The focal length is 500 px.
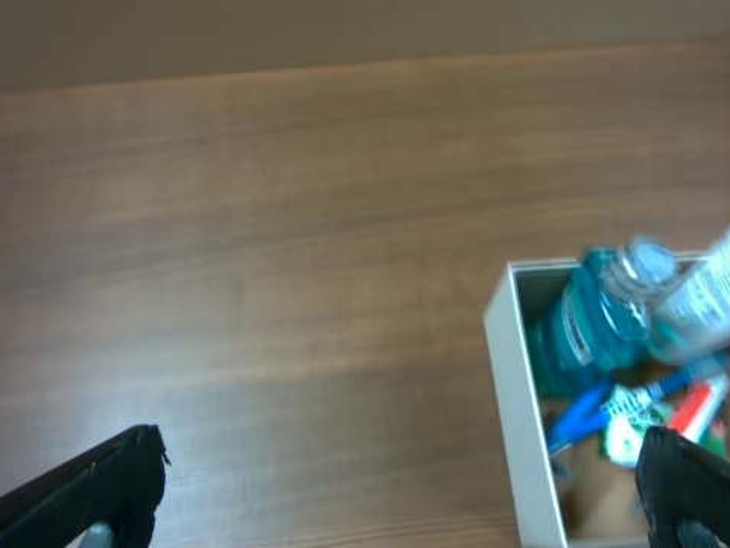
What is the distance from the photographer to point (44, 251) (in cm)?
49.2

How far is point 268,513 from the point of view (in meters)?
0.375

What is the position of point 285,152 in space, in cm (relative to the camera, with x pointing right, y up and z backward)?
(-8.4, 12.9, -53.5)

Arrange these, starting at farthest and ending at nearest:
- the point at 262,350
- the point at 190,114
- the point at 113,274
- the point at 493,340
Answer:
the point at 190,114, the point at 113,274, the point at 262,350, the point at 493,340

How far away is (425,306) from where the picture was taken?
44.6cm

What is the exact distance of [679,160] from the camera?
0.510m

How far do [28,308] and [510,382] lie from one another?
42.6 centimetres

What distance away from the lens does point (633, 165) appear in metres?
0.509

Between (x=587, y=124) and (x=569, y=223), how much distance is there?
0.140m

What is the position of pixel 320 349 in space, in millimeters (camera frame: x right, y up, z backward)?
(-38, -65, -433)

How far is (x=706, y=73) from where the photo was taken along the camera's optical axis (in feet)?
1.861

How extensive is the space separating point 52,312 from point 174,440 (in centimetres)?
17.1

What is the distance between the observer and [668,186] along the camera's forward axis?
19.49 inches

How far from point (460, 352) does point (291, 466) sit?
16.6 cm

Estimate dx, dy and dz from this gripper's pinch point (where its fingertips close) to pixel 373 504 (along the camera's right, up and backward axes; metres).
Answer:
(0.000, -0.141, -0.278)

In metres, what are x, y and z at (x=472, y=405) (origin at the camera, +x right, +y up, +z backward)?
(0.089, -0.109, -0.403)

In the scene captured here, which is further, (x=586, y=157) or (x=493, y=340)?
(x=586, y=157)

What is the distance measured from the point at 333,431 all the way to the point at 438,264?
0.178 metres

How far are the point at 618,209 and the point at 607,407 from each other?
21.6 cm

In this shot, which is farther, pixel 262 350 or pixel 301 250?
pixel 301 250

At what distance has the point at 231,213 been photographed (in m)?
0.502

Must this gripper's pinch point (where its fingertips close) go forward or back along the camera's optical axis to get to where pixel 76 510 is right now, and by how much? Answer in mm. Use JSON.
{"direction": "back", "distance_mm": 21}

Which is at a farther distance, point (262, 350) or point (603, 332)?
point (262, 350)

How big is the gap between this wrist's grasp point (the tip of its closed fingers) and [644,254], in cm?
23.1

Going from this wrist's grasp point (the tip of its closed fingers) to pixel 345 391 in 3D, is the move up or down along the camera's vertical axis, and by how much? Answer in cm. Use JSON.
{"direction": "down", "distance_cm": 6.4}

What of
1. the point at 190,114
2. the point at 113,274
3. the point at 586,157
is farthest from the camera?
the point at 190,114

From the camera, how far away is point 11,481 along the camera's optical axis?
396mm
